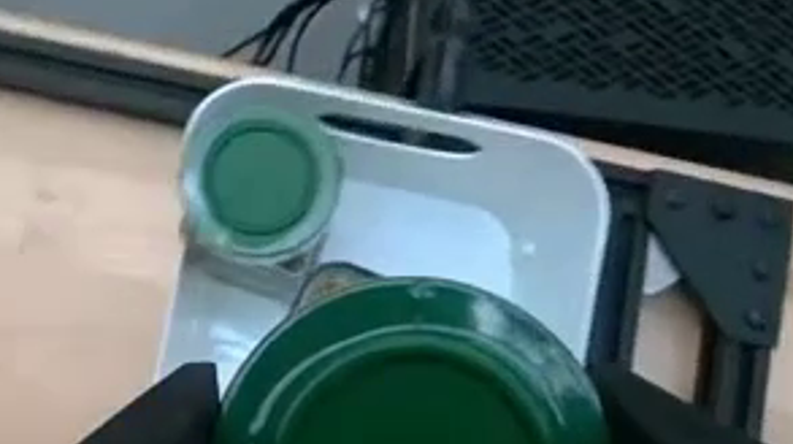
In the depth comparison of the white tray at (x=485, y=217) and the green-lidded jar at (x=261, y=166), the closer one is the green-lidded jar.
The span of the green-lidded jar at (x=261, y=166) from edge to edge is 4 centimeters.
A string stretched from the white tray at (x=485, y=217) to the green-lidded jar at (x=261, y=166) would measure 14 centimeters.
